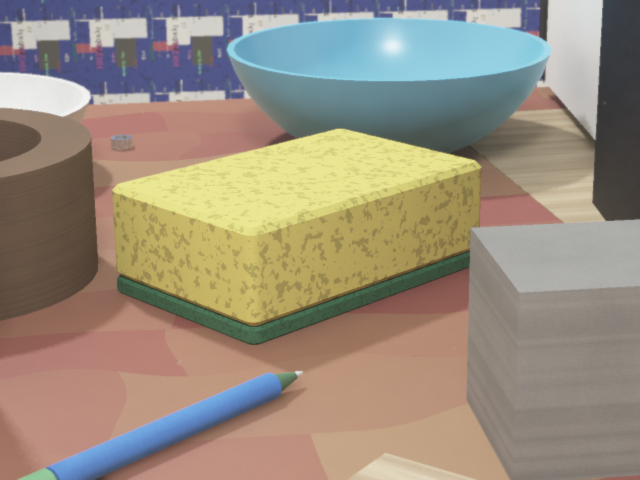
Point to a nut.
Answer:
[121,142]

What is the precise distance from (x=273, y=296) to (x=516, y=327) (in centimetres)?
11.8

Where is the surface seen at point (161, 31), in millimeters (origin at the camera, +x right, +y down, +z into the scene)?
(-378, -497, 3594)

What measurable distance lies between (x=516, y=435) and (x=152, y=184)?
179 mm

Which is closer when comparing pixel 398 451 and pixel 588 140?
pixel 398 451

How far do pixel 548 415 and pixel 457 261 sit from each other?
159 mm

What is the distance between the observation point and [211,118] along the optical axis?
75.5 centimetres

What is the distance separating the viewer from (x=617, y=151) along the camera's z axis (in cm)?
56.7

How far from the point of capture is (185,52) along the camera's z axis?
361.6 centimetres

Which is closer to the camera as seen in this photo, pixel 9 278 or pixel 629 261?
pixel 629 261

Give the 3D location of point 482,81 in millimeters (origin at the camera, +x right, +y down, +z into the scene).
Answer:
(68, -66, 631)

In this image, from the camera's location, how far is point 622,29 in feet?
1.822

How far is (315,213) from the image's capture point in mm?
477

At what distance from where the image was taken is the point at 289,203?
0.484 meters

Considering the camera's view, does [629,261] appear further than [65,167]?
No

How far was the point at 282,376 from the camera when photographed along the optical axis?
433 mm

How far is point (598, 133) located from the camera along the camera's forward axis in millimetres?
598

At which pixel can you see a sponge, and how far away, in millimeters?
(294,231), 470 millimeters
